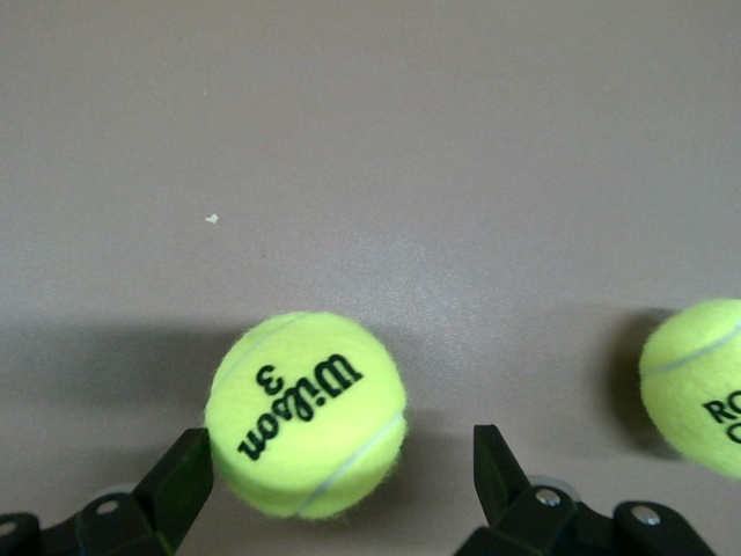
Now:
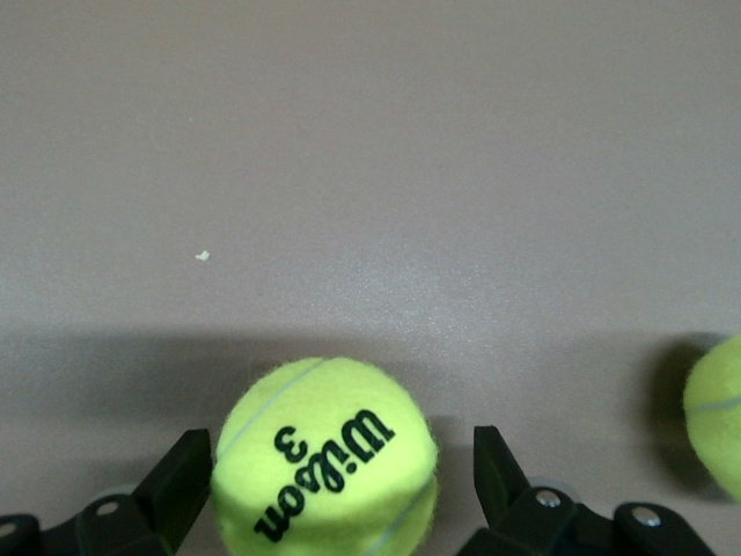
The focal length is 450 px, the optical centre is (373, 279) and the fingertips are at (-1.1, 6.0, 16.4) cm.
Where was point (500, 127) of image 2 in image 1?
[489, 115]
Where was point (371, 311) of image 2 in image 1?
[364, 275]
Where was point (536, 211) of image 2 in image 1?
[518, 192]
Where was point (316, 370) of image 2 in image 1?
[298, 320]
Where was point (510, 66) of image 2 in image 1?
[500, 59]
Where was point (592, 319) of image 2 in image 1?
[563, 292]
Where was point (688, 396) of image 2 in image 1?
[643, 361]
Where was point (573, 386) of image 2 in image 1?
[543, 351]
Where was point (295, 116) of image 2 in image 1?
[301, 95]
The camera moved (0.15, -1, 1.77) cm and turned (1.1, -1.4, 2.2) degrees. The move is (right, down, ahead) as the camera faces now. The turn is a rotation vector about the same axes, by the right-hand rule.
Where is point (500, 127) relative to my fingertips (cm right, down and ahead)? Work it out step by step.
In image 1: (489, 115)
Lens distortion: small
With the camera's turn undone = (489, 115) rotated by (-1.1, 1.4, -2.2) degrees = (494, 119)
Parallax in y = 119 - 127 = -8 px, too small to triangulate
Estimated depth ≈ 19.2 cm
Right of the camera = (x - centre x) * depth / focal length = (500 - 373) * 19.2 / 450 = 5.4 cm
Down from the camera = (y - centre y) * depth / focal length = (127 - 279) * 19.2 / 450 = -6.5 cm
Offset = (right, down, depth) - fingertips = (5.4, -6.5, 19.2) - (-1.1, 6.0, 16.4) = (6.5, -12.5, 2.8) cm
Would closing now pinch that exact spot? no
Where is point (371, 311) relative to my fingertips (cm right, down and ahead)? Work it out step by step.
In image 1: (364, 275)
Lens distortion: small
With the camera's turn undone = (364, 275) rotated by (-1.1, 1.4, -2.2) degrees = (375, 284)
Parallax in y = 284 - 311 = -27 px
Pixels from centre = 284 - 279 = 5 px
Depth = (focal length * move down - pixels from centre * move ahead) / parallax = (450 * (-1) - 5 * 1.77) / (-27) = (-450 - 8.85) / (-27) = -458.85 / (-27) = 17.0 cm
Right of the camera = (x - centre x) * depth / focal length = (371 - 373) * 17.0 / 450 = -0.1 cm
Down from the camera = (y - centre y) * depth / focal length = (311 - 279) * 17.0 / 450 = 1.2 cm
Offset = (right, down, depth) - fingertips = (-0.1, 1.2, 17.0) - (-1.1, 6.0, 16.4) = (1.0, -4.8, 0.6) cm
Would closing now pinch that exact spot? no
